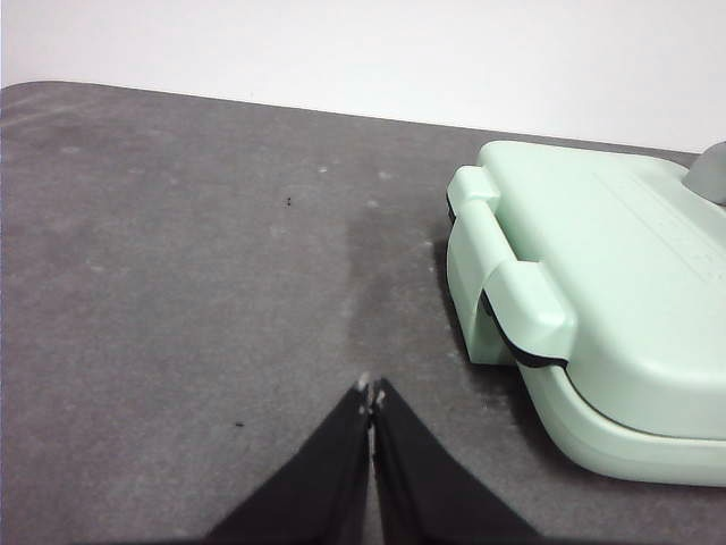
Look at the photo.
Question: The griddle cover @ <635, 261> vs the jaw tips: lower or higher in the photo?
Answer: Higher.

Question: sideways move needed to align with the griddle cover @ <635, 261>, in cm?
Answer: 12.9 centimeters right.

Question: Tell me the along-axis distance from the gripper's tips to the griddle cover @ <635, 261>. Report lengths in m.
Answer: About 0.136 meters.

